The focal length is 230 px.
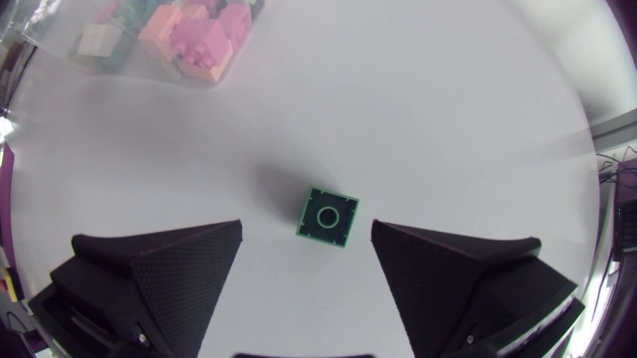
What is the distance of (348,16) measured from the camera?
0.591 feet

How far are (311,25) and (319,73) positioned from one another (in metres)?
0.055

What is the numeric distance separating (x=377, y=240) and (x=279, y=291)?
0.090m

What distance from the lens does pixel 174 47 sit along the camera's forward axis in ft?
0.361

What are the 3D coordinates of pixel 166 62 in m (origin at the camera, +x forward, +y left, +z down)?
(0.129, 0.105, -0.077)

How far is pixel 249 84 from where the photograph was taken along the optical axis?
0.547ft

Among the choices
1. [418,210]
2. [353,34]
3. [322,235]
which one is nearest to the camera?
[322,235]

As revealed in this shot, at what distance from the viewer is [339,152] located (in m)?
0.161

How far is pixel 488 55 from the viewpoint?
184 mm

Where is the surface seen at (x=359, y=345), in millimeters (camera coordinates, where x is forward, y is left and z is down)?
(139, -41, 146)

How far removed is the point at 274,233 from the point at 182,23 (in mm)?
153

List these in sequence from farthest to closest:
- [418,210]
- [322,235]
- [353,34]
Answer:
[353,34], [418,210], [322,235]

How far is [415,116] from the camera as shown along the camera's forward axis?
0.167m

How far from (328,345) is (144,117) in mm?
250

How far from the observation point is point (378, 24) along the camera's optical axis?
180 mm

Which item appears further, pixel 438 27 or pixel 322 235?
pixel 438 27

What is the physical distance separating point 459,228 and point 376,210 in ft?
0.262

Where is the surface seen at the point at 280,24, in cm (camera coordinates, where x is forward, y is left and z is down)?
(17.6, 2.7, -13.1)

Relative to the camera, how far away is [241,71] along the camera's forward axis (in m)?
0.168

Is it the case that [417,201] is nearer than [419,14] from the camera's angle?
Yes

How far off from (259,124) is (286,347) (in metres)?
0.178

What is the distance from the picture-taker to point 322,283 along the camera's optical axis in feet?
0.483

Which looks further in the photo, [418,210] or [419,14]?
[419,14]
